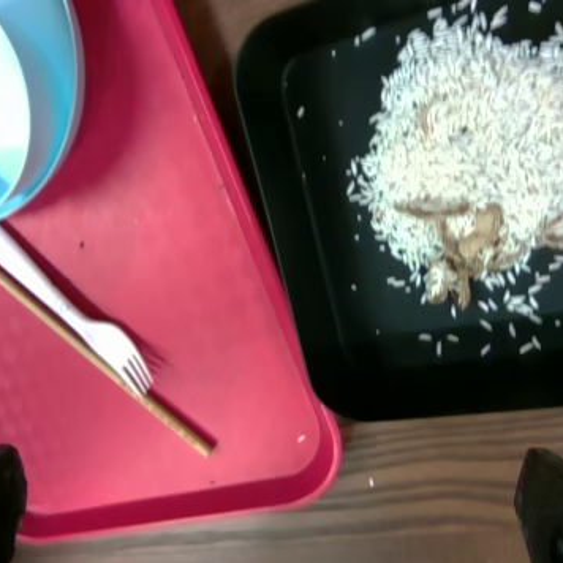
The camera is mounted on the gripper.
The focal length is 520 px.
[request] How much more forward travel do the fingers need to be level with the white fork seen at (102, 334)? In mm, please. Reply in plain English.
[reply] Along where the gripper points, the separation between its tips and the white fork seen at (102, 334) is 204 mm.
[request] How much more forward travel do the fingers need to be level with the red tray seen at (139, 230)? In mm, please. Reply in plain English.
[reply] Along where the gripper points, the separation between its tips and the red tray seen at (139, 230) is 211 mm.
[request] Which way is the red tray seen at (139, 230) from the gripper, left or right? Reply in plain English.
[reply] In this image, the red tray seen at (139, 230) sits on the gripper's left.
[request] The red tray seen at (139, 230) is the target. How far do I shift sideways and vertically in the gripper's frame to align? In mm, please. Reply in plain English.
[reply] The sideways and vertical offset from the gripper's axis to the red tray seen at (139, 230) is 77 mm left and 24 mm down.
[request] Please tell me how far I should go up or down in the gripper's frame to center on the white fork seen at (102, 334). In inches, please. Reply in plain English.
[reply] The up/down move of the end effector in its own frame that lines it up with the white fork seen at (102, 334) is 3.6 in down.
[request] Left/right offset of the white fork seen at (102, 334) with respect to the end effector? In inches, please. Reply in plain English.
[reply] In the left-right direction, the white fork seen at (102, 334) is displaced from the claw by 4.2 in left.
